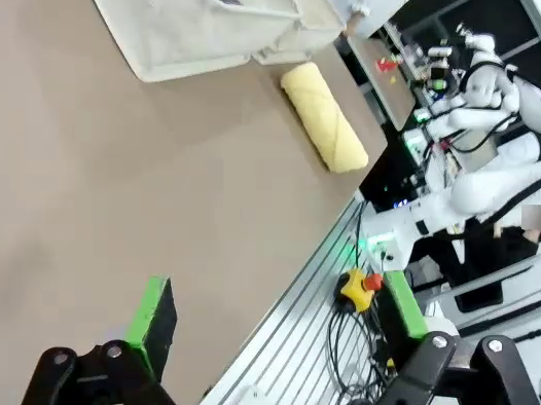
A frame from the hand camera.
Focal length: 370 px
1. What length does the yellow towel have?
22.2 centimetres.
2. Can I get the width of the yellow towel?
7.6 centimetres.
3. The yellow towel is how far from the camera?
67.8 centimetres.
4. How far from the camera would you say the baskets is?
37.5 centimetres.
